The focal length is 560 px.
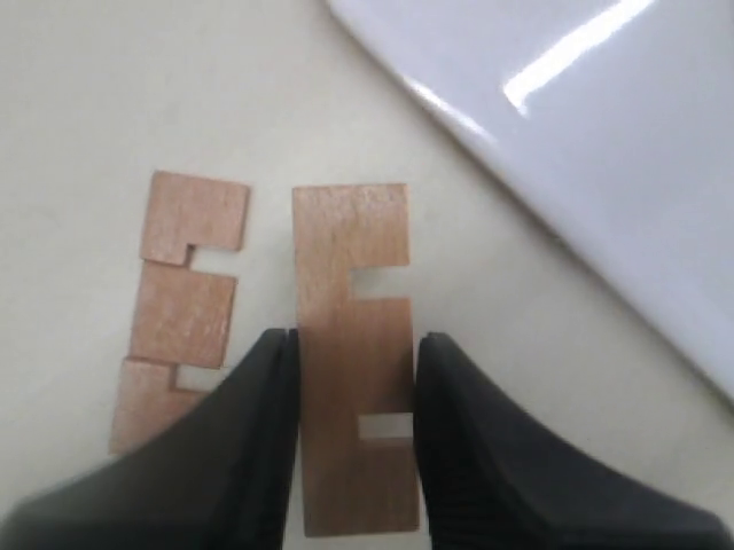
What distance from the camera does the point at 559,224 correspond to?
14.9 centimetres

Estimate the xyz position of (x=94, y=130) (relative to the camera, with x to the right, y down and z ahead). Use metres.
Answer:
(-0.073, -0.032, 0.153)

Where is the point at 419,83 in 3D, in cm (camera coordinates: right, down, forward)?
(1.4, -4.3, 14.8)

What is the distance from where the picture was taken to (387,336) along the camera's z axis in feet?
0.38

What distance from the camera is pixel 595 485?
6.3 centimetres

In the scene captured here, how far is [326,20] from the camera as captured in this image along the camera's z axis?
15.3 centimetres

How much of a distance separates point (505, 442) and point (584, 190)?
0.10m

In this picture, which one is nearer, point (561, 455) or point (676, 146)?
point (561, 455)

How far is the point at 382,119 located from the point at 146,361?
0.301 feet

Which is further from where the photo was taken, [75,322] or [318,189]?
[75,322]

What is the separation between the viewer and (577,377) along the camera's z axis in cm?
15.4

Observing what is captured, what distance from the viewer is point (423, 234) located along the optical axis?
0.505ft

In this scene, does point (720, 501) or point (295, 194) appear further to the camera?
point (720, 501)

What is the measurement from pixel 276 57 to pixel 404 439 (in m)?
0.10

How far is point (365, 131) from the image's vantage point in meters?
0.15

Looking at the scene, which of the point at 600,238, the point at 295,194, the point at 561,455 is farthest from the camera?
the point at 600,238

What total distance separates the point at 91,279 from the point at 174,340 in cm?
2.8

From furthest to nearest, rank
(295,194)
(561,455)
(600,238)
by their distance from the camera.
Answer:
(600,238)
(295,194)
(561,455)

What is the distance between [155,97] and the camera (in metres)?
0.15

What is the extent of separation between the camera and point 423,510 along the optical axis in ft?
0.49

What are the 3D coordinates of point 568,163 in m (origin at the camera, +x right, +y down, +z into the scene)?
(0.055, -0.023, 0.153)

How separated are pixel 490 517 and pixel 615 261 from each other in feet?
0.35

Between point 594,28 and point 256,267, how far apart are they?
111 millimetres
